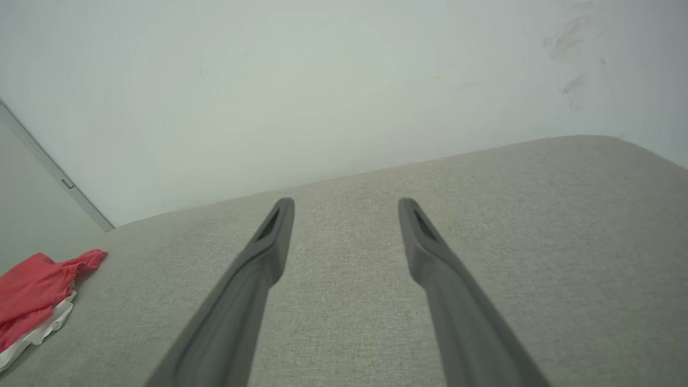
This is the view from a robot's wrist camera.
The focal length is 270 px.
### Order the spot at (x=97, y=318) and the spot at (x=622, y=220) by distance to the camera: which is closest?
The spot at (x=622, y=220).

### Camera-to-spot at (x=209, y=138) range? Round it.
About 69 centimetres.

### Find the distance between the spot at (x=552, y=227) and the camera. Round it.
About 26 centimetres.

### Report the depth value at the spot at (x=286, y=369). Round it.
About 22 centimetres.

